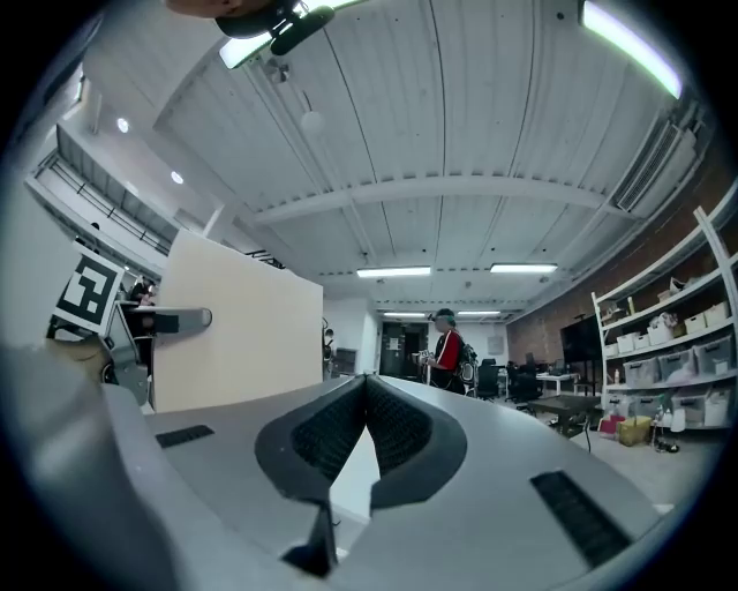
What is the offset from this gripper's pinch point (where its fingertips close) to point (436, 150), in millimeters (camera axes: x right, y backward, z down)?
(631, -1204, -1381)

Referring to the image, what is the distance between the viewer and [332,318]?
15.415 ft

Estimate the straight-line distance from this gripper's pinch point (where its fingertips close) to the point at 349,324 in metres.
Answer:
4.55

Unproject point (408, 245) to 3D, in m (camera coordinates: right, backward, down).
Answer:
(0.628, -2.720, -0.760)

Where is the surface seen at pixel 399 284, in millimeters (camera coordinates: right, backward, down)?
(707, -4101, -188)

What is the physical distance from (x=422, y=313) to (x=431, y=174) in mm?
4034

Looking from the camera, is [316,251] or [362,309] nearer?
[316,251]

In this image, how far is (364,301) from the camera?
186.17 inches

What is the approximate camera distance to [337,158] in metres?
1.50

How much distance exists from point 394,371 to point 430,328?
1.65 meters

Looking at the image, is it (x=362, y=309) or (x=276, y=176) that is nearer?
(x=276, y=176)

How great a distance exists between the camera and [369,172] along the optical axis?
1.63 metres

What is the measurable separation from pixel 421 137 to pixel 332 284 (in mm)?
3707

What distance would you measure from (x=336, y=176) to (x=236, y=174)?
128.7cm

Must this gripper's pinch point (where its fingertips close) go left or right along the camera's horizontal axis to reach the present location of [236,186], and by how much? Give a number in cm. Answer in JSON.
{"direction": "left", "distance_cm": 174.8}

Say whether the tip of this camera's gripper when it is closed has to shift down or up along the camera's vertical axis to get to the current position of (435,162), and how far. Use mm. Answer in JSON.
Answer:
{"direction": "up", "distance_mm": 1336}

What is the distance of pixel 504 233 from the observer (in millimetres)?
2118

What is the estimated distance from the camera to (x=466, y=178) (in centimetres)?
146.8

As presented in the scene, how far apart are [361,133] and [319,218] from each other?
4.327 ft

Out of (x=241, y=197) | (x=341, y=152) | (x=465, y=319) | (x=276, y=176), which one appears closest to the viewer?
(x=341, y=152)

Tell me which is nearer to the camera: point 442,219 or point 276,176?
point 276,176

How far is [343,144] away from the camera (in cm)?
136.0

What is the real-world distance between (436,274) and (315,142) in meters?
3.03

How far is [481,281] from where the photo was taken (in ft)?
11.46

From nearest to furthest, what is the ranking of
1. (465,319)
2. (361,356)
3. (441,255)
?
(441,255) → (361,356) → (465,319)

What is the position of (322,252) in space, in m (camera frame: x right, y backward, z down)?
(-0.878, -3.121, -0.744)

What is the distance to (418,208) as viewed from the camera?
6.629 feet
